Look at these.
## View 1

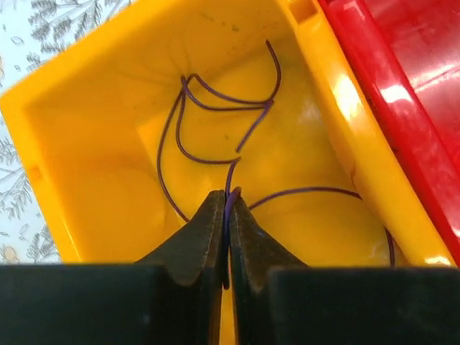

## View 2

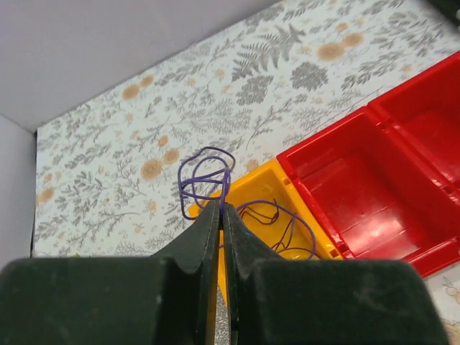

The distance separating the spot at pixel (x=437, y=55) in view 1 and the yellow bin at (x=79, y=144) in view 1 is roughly 6.3 inches.
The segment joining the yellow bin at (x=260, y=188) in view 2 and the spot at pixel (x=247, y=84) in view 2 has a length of 8.9 inches.
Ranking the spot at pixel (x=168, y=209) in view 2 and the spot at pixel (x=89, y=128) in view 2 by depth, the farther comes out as the spot at pixel (x=89, y=128) in view 2.
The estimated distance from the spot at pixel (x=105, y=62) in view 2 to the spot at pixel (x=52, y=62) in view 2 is 3.7 inches.
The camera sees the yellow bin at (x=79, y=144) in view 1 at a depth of 5.9 inches.
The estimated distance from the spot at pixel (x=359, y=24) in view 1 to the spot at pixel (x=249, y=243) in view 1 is 2.6 inches.
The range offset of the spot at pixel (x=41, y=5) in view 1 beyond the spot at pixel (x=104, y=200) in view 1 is 3.0 inches.
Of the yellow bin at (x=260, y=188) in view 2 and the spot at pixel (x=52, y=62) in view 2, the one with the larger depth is the spot at pixel (x=52, y=62) in view 2.
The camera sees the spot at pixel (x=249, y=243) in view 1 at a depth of 3.7 inches.
